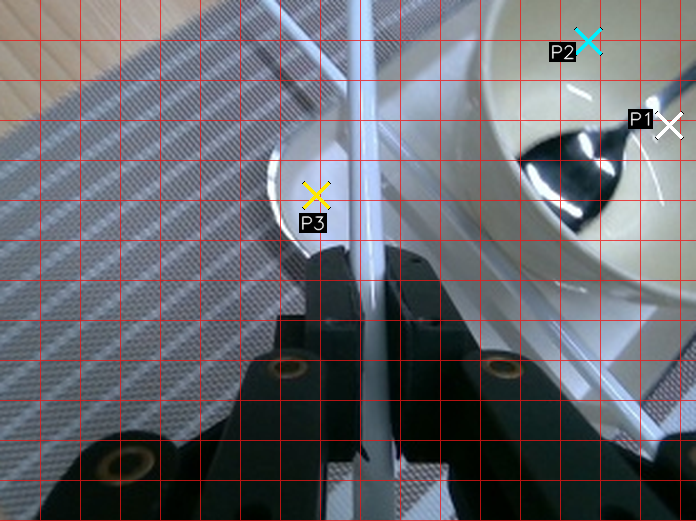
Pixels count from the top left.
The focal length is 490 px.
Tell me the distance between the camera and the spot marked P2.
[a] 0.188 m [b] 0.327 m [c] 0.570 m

a

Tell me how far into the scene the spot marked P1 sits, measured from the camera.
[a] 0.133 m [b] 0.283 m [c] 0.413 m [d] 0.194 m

d

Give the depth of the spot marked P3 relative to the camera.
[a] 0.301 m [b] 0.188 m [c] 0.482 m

b

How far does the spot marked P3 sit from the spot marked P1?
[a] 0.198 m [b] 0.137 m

b

